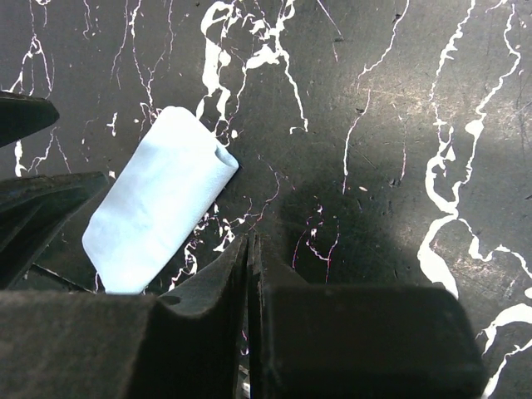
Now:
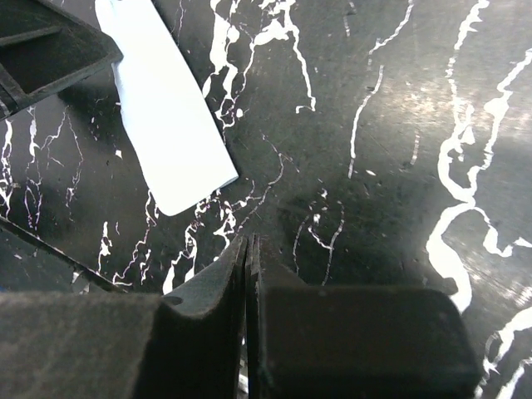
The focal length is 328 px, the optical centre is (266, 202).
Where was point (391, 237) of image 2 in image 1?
[384, 247]
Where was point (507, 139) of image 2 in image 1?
[484, 156]
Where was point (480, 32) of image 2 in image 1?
[456, 59]
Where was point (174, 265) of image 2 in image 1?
[174, 282]
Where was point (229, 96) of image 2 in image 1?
[223, 118]
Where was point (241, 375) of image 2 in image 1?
[246, 384]
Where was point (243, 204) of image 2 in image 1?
[242, 221]
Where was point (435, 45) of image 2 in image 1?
[417, 71]
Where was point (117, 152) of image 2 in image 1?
[111, 173]
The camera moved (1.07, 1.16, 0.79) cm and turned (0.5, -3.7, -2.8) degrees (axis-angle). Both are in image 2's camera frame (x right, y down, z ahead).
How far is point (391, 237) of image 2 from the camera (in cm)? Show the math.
In image 1: (384, 247)
Lens distortion: small
With the camera's turn undone = (384, 247) rotated by (-0.5, 3.7, 2.8) degrees = (406, 258)
Disparity in y = 258 - 237 = 21 px
Pixels from centre = 258 - 202 = 56 px
Depth = (focal length × move down - pixels from centre × move ahead) / disparity = (328 × 1.16 - 56 × 0.79) / 21 = (380.48 - 44.24) / 21 = 336.24 / 21 = 16.0 cm
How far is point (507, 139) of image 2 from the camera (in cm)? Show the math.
In image 1: (484, 156)
Lens distortion: small
With the camera's turn undone = (484, 156) rotated by (-0.5, 3.7, 2.8) degrees = (518, 169)
Disparity in y = 169 - 139 = 30 px
Pixels from centre = 169 - 202 = -33 px
Depth = (focal length × move down - pixels from centre × move ahead) / disparity = (328 × 1.16 - (-33) × 0.79) / 30 = (380.48 - (-26.07)) / 30 = 406.55 / 30 = 13.6 cm
